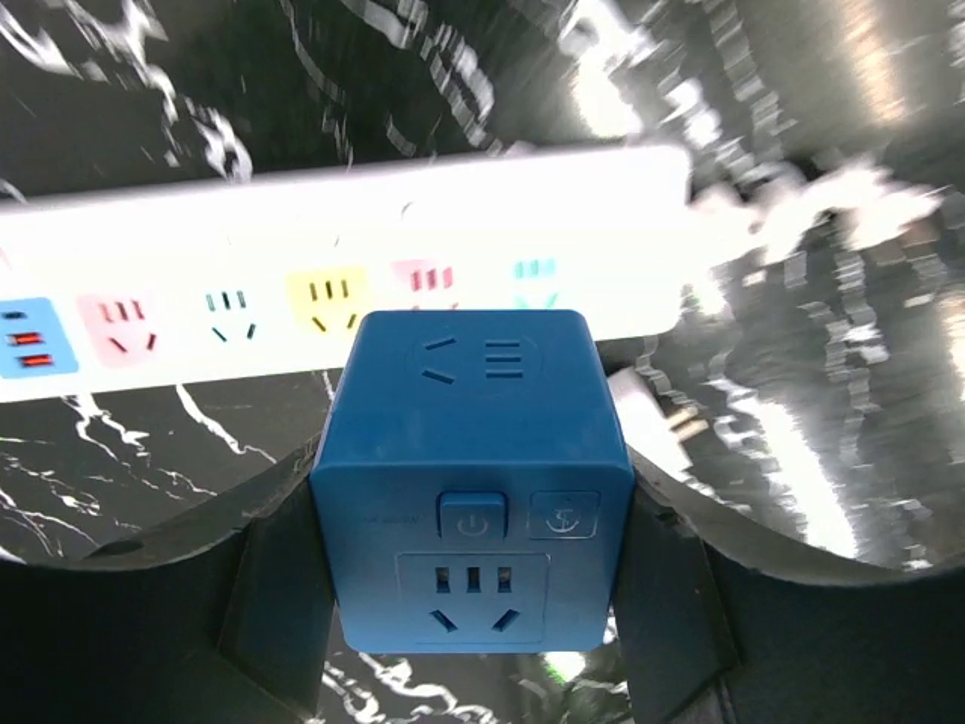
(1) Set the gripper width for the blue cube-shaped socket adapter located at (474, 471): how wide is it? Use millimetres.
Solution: 58 mm
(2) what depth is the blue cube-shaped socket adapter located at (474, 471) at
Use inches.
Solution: 4.1 in
